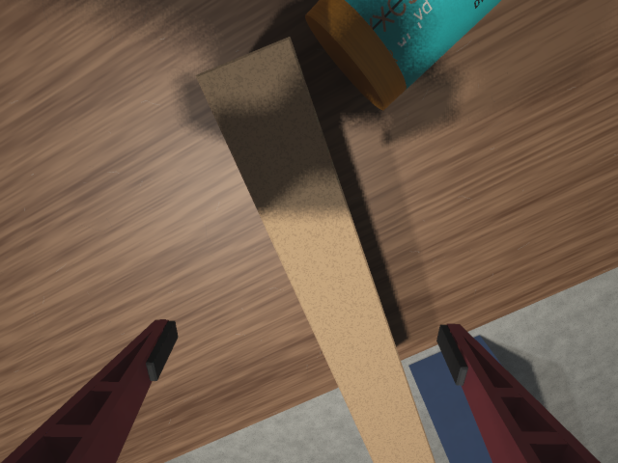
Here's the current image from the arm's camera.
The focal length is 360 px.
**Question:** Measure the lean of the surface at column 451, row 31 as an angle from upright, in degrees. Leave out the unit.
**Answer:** 47

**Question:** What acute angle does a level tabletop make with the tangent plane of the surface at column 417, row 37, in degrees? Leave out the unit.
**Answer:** 20

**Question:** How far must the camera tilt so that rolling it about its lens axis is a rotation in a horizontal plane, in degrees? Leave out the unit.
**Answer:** 24

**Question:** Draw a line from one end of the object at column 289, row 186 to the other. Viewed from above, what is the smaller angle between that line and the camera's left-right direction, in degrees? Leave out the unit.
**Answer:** 70

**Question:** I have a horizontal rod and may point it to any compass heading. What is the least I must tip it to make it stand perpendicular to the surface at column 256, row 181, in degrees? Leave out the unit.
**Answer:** 90

